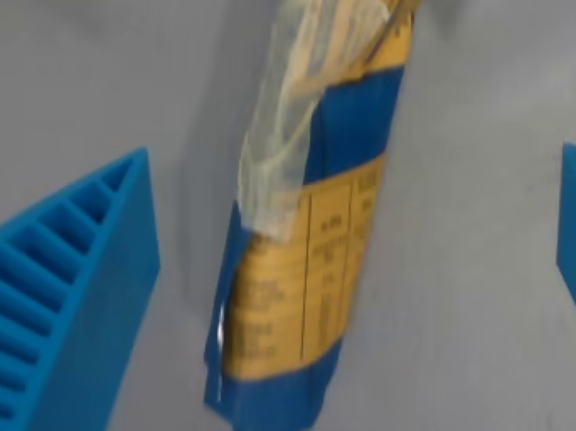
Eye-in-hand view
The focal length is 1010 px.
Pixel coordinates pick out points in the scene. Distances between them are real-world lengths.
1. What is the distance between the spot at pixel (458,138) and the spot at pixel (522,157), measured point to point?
17 mm or so.
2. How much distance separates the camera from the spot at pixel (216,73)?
Its depth is about 249 mm.
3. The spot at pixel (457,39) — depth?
The spot at pixel (457,39) sits about 244 mm away.
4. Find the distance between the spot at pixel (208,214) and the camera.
Roughly 265 mm.
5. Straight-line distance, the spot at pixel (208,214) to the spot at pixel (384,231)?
It's about 46 mm.
